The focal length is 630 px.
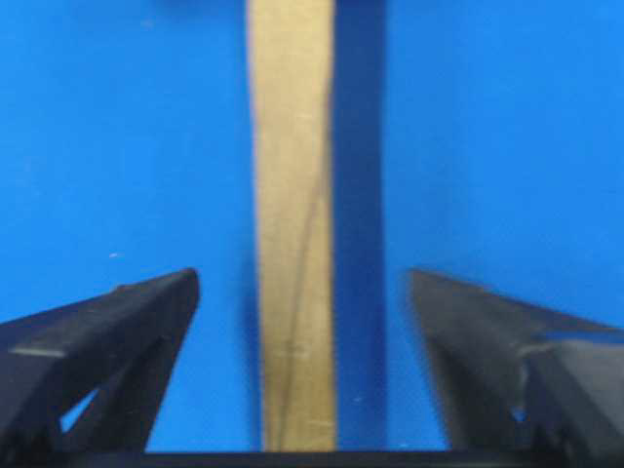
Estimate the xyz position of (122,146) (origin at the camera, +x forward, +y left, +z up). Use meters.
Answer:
(0.188, 0.055, 0.029)

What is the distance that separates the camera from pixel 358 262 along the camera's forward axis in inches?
6.91

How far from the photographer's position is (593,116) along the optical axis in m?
0.174

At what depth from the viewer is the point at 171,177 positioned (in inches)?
7.28

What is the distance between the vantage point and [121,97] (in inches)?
7.48

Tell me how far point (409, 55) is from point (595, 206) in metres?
0.066

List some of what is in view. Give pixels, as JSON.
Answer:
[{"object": "handle", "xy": [292, 194]}]

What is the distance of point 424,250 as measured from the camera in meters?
0.174

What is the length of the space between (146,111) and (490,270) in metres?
0.109

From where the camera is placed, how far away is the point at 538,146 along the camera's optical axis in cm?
17.4

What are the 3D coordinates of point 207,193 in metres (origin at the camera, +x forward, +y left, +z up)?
(0.183, 0.029, 0.014)

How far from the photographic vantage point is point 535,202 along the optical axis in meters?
0.173

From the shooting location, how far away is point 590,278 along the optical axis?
6.68 inches

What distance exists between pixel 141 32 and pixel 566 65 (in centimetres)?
12.4

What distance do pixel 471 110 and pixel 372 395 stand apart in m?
0.083
